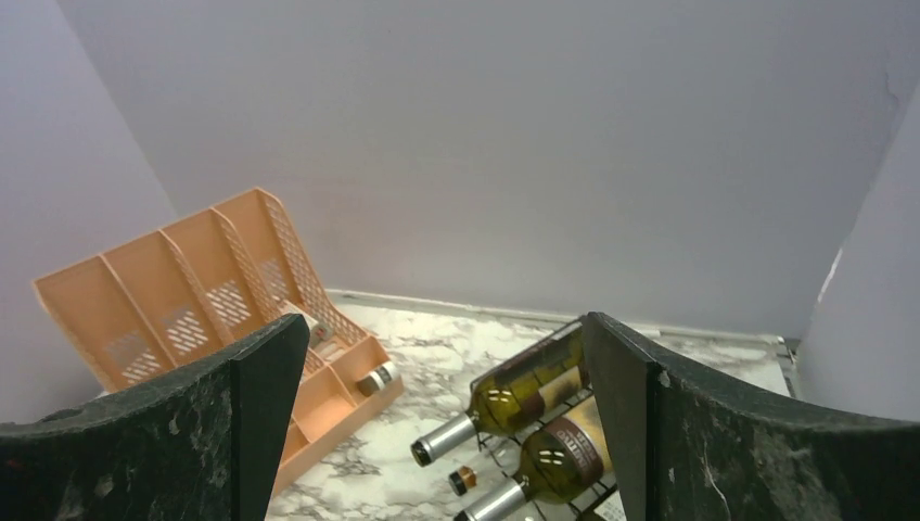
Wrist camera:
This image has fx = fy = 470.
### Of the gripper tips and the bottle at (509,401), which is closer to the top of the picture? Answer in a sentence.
The gripper tips are closer to the top edge than the bottle at (509,401).

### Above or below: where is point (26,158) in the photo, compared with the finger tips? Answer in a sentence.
Point (26,158) appears above the finger tips in the photo.

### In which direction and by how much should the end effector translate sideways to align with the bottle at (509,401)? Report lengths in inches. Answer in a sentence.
Relative to the jaws, the side-to-side position of the bottle at (509,401) is 2.3 inches to the right.

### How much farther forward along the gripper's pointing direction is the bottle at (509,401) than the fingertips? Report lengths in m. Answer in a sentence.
Measured along the approach axis, the fingertips are short of the bottle at (509,401) by 0.137 meters.

